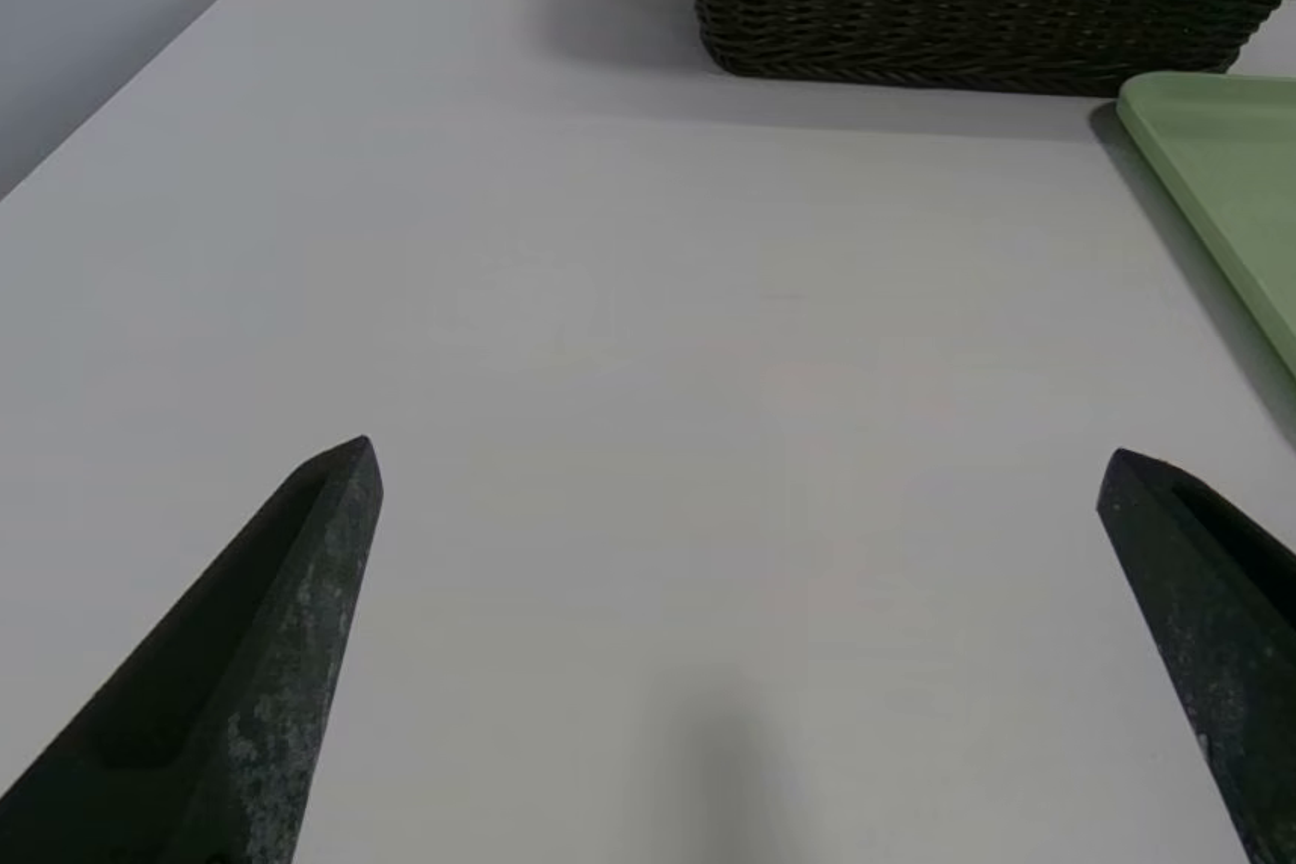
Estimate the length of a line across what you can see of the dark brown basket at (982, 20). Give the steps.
Physical size ≈ 23.5 cm
Edges: (701, 22), (1260, 22)
Size in the image = 1260 - 701 = 559 px
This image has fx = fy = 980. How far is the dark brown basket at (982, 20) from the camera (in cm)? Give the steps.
Depth = focal length × physical size / size in the image = 980 × 23.5 / 559 = 41.2 cm
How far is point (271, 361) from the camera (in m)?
0.279
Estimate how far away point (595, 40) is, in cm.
46.6
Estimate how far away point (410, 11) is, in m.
0.487
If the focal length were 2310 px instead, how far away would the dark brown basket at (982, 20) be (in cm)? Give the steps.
Depth = focal length × physical size / size in the image = 2310 × 23.5 / 559 = 97.1 cm
